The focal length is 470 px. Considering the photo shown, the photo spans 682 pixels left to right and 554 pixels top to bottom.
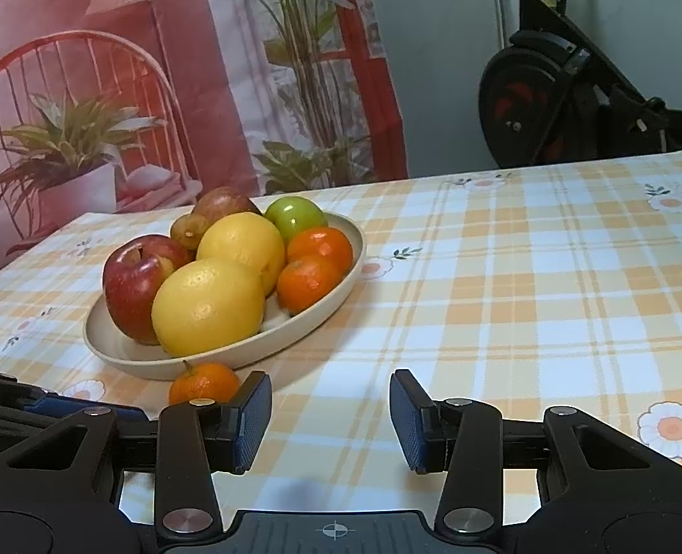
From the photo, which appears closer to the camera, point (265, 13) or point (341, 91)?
point (265, 13)

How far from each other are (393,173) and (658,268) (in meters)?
0.899

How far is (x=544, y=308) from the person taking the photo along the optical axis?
236 mm

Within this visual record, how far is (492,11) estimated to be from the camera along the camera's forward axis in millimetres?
1401

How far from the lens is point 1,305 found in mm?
432

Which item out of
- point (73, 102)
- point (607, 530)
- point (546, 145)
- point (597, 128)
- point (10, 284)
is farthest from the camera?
point (546, 145)

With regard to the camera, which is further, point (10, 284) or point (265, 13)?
point (265, 13)

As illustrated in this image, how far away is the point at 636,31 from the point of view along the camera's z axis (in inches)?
40.51

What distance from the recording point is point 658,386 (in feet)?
0.546

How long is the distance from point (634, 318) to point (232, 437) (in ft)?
0.669

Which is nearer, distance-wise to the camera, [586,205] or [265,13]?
[586,205]

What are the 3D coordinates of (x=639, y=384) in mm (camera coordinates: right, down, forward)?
(127, 46, 170)

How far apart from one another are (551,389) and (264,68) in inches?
33.15

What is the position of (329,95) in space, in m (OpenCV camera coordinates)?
(-0.024, -0.379, 0.951)

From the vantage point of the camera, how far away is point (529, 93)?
3.874ft

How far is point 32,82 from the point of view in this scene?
2.001 ft

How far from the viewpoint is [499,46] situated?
1.442 meters

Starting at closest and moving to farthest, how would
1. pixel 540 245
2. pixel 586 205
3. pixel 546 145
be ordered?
1. pixel 540 245
2. pixel 586 205
3. pixel 546 145

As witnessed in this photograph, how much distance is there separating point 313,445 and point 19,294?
1.426 ft

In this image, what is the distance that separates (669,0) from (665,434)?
1.315 metres

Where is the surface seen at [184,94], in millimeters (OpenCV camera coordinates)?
(-279, -326, 782)

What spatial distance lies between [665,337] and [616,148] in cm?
106.6

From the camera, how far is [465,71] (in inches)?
57.05
